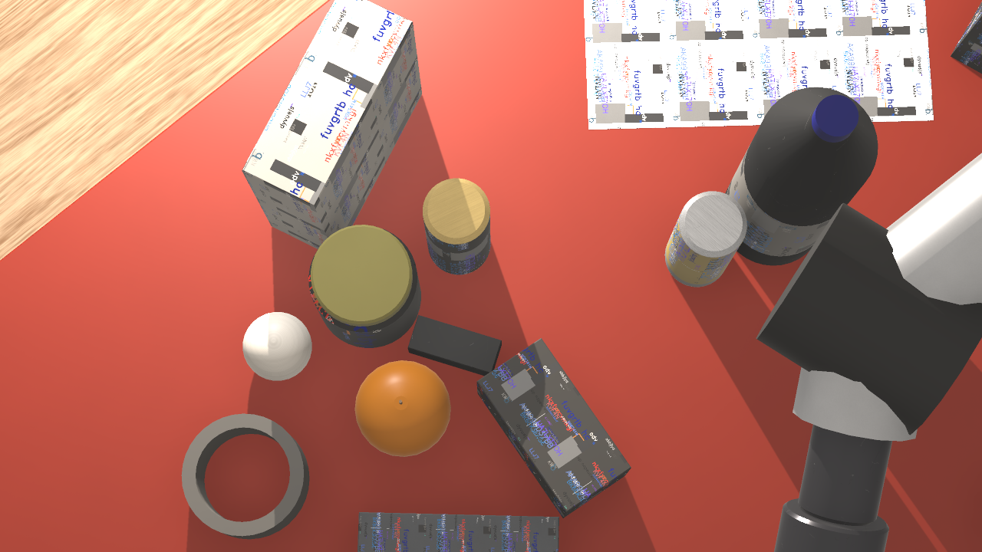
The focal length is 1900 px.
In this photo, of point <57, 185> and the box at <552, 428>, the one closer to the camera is the box at <552, 428>.
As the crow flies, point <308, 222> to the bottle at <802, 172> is 0.40 m.
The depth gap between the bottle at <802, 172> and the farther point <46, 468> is 0.22 m.
